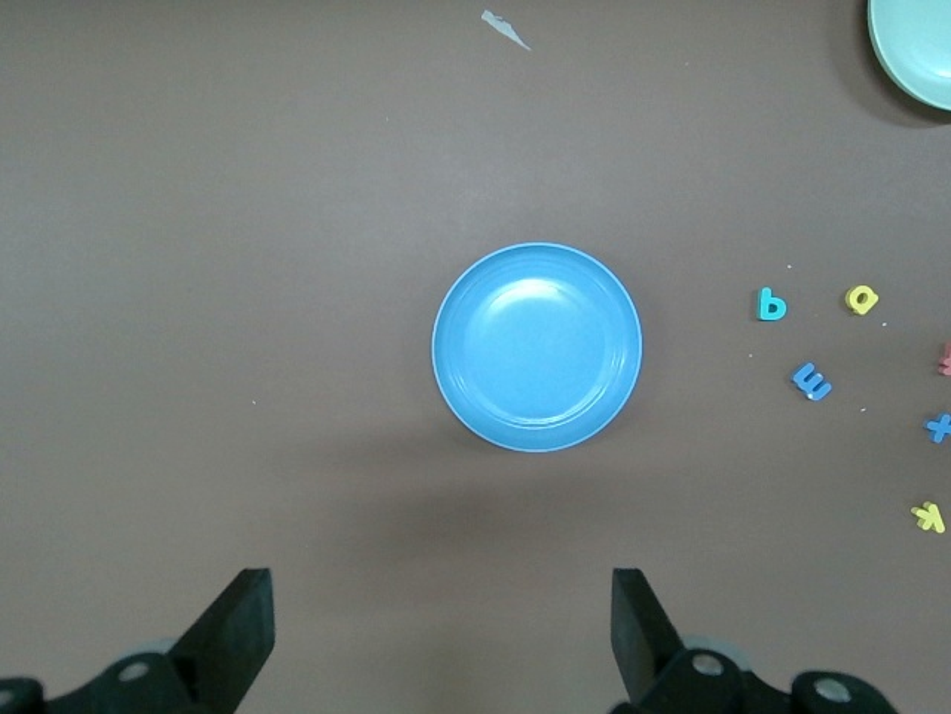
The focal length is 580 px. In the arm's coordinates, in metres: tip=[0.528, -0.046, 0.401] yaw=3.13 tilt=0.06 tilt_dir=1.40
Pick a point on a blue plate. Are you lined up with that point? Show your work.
Blue plate: pixel (537, 333)
Spot straight below the gripper: (473, 368)
Offset right in the picture ≈ 0.062 m
Offset up in the picture ≈ 0.032 m
Picture right, in the arm's axes = (cos(yaw), sin(yaw)) = (cos(3.13), sin(3.13)) = (-1.000, 0.012)
Picture up, in the arm's axes = (-sin(yaw), cos(yaw)) = (-0.012, -1.000)
Move = offset right × picture right + offset up × picture up = 0.062 × (-1.000, 0.012) + 0.032 × (-0.012, -1.000) = (-0.062, -0.031) m
New position = tip + move = (0.528, -0.046) + (-0.062, -0.031) = (0.466, -0.077) m
Length of the move = √((-0.062)² + (-0.031)²) = 0.069 m
Lined up (within 0.02 m)? 0.069 ≥ 0.02, so no
